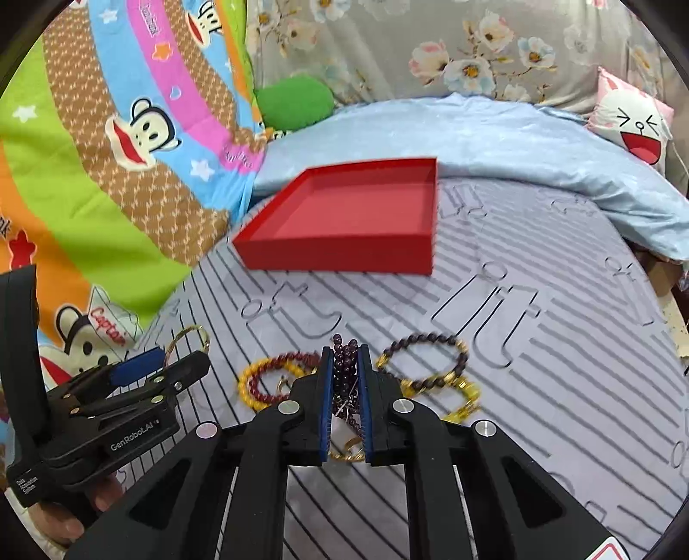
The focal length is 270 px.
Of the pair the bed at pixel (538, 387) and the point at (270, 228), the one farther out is the point at (270, 228).
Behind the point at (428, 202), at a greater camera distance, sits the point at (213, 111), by 7.4 inches.
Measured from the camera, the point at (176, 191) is 17.0 inches away.
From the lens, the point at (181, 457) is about 1.9 inches away.
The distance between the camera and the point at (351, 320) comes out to 9.6 inches.
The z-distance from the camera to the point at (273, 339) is 9.8 inches.
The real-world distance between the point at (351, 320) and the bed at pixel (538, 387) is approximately 6.8 inches.
